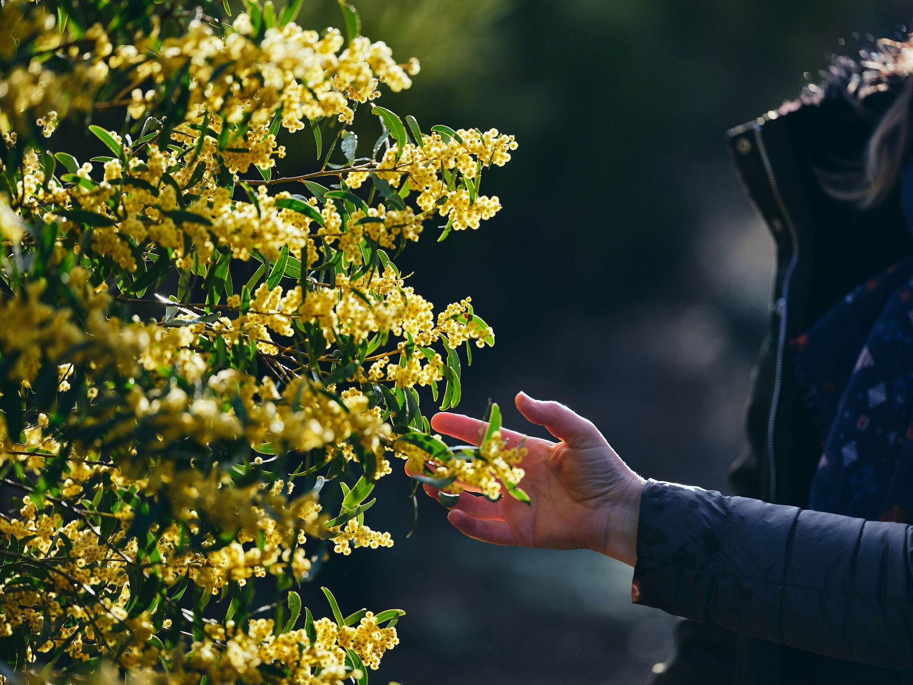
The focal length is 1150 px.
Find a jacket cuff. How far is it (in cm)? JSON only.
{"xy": [678, 549], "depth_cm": 94.3}
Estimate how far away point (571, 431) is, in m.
0.934
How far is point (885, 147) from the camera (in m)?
1.300
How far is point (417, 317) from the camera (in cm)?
78.1
